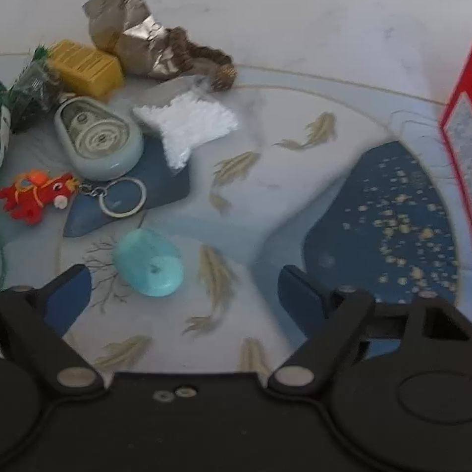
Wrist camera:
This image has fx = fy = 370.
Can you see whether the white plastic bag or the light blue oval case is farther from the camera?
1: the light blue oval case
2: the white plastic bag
2
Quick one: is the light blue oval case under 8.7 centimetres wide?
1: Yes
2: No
1
